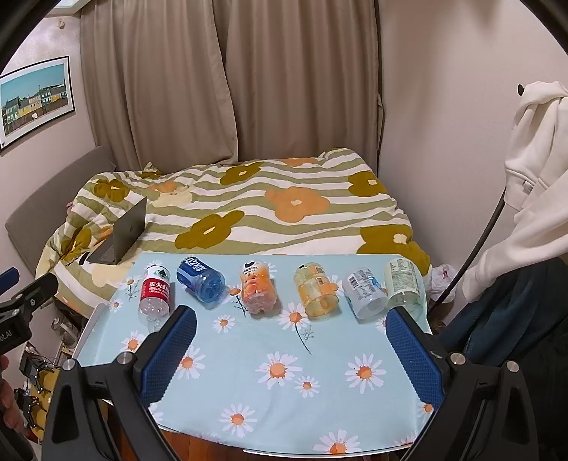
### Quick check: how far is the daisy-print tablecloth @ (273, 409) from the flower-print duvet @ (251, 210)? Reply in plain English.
roughly 78.2 cm

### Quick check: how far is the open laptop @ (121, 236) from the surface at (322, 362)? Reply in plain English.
roughly 91.7 cm

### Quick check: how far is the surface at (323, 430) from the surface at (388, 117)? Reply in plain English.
roughly 151.1 cm

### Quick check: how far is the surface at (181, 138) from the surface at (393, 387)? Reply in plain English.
roughly 174.9 cm

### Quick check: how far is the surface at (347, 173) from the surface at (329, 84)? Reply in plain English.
roughly 67.1 cm

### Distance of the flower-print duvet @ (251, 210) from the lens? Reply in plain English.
About 95.1 cm from the camera.

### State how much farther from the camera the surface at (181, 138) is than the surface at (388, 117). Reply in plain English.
Roughly 24.4 cm farther from the camera.

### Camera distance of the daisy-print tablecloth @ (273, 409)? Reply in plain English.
Close to 25.5 cm.

